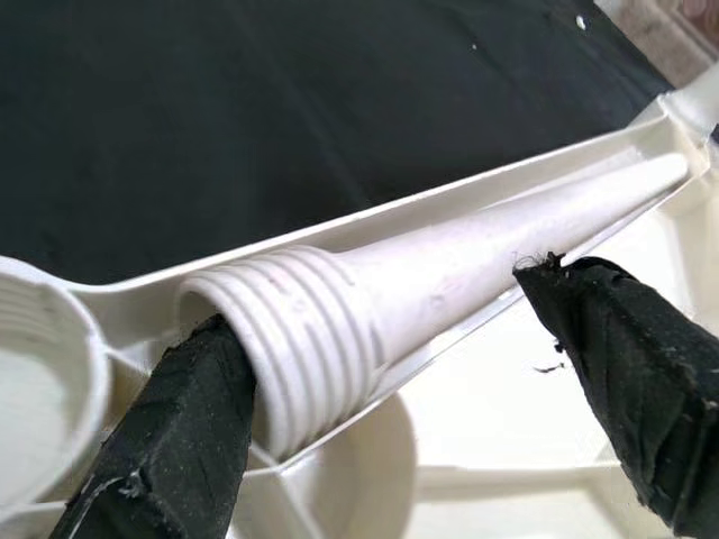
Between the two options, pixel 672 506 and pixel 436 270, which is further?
pixel 436 270

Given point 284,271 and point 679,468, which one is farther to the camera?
point 284,271

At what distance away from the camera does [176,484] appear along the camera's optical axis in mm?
62

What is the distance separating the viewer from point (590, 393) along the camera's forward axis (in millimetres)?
83

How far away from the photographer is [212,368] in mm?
73

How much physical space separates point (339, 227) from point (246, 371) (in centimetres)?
6.3

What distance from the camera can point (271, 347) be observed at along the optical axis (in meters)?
0.08

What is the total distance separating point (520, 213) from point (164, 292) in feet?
0.37

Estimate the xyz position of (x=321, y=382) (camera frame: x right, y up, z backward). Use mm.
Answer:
(-7, -22, -85)

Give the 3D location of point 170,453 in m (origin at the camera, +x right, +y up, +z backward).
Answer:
(-0.026, -0.026, -0.061)

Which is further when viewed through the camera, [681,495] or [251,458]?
[251,458]

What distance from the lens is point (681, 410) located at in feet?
0.20

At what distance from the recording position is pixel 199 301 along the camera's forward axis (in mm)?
88

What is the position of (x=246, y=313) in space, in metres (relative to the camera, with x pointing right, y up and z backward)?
(-0.019, -0.009, -0.078)

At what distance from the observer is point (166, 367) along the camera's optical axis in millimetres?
72

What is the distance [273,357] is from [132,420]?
2.3 cm

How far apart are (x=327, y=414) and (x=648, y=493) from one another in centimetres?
5.5

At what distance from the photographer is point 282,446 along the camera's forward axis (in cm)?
8.7

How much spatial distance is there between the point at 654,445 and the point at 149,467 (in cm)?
7.0

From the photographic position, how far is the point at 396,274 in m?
0.10
